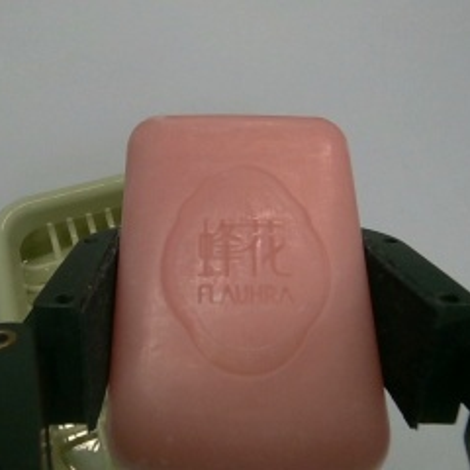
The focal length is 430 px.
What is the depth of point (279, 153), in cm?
8.1
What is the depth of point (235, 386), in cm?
6.8
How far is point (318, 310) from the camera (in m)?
0.072
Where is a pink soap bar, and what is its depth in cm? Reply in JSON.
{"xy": [245, 386], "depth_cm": 6.8}
